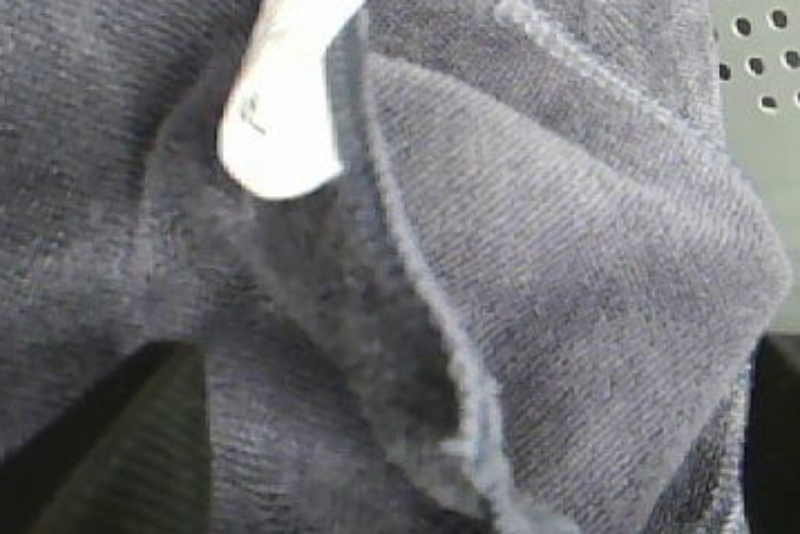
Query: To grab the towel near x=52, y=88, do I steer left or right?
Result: Left
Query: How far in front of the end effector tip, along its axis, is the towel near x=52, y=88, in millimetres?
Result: 28 mm
